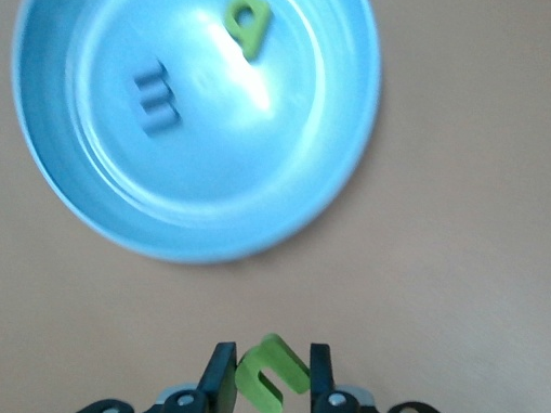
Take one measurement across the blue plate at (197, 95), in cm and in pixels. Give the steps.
Physical size: about 19.5 cm
Edges: (17, 111), (375, 111)
Size in pixels = 375 - 17 = 358 px
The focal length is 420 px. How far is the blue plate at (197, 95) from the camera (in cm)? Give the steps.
Depth = focal length * physical size / size in pixels = 420 * 19.5 / 358 = 22.9 cm
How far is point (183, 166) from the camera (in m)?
0.246
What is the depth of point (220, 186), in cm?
24.4
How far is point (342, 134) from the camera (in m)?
0.225
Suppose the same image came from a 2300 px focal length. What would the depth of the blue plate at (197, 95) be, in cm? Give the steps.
Depth = focal length * physical size / size in pixels = 2300 * 19.5 / 358 = 125.3 cm
